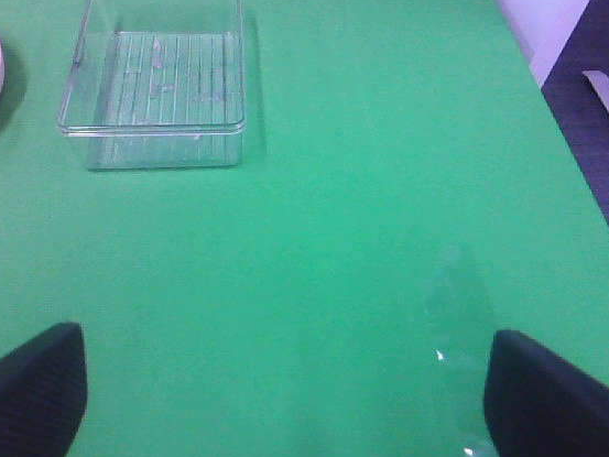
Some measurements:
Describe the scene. A mostly bare green surface fills the view, with a metal wire rack near the top left. Two dark, blurry gripper fingers reach in from the lower corners. Something purple and dark shows past the surface's edge at the upper right.
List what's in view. Wire rack, green surface, dark gripper fingers
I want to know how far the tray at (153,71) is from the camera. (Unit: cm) 48.9cm.
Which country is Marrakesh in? Marrakesh is in Morocco.
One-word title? Workspace
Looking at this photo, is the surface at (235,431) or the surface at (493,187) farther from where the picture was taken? The surface at (493,187).
